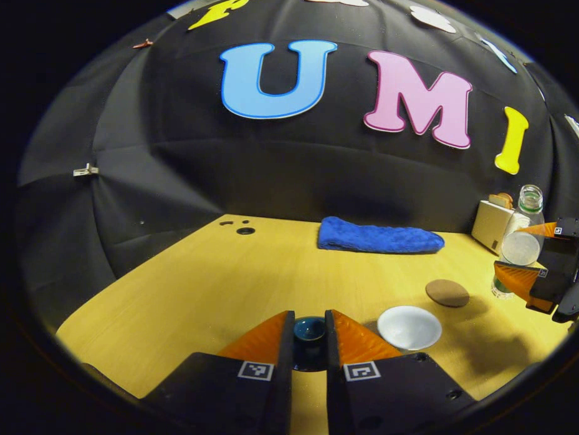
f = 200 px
Between the surface at (256, 362) and the surface at (375, 85), which is at greater depth? Use a full sentence.
Answer: As for the surface at (256, 362) and the surface at (375, 85), the farther away is the surface at (375, 85).
Length of the straight line joining the surface at (361, 149) and the surface at (241, 238)? Measure in mm. Use a full sentence.
Answer: The distance of the surface at (361, 149) from the surface at (241, 238) is about 421 mm.
When you look at this picture and think about how far things are from the camera, which would you say is nearer, the surface at (241, 238) or the surface at (151, 238)? Use a full sentence.
Answer: Between the surface at (241, 238) and the surface at (151, 238), the one that comes first in depth is the surface at (241, 238).
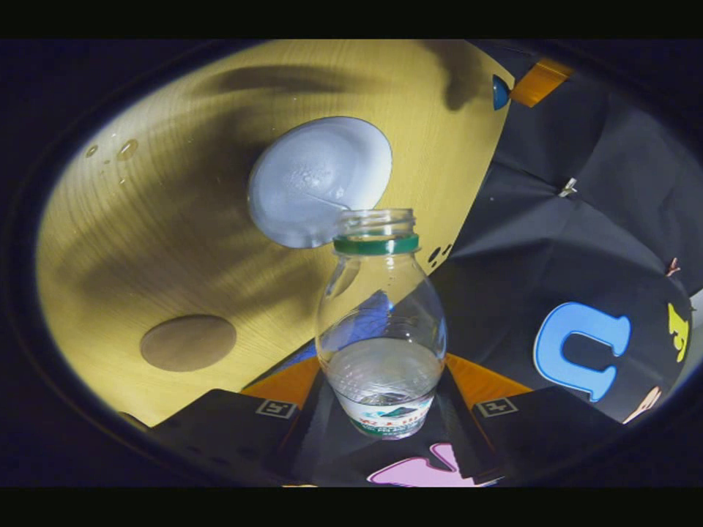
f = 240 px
Between the surface at (496, 309) and the surface at (381, 300), which is at greater depth? Use a full sentence.
Answer: As for the surface at (496, 309) and the surface at (381, 300), the farther away is the surface at (496, 309).
Length of the straight line joining the surface at (496, 309) and the surface at (294, 395)? Measure in mm. Use a full sentence.
Answer: The distance of the surface at (496, 309) from the surface at (294, 395) is about 553 mm.
When you look at this picture and think about how far things are from the camera, which would you say is nearer, the surface at (218, 379) or the surface at (507, 289)? Use a full sentence.
Answer: Between the surface at (218, 379) and the surface at (507, 289), the one that comes first in depth is the surface at (218, 379).
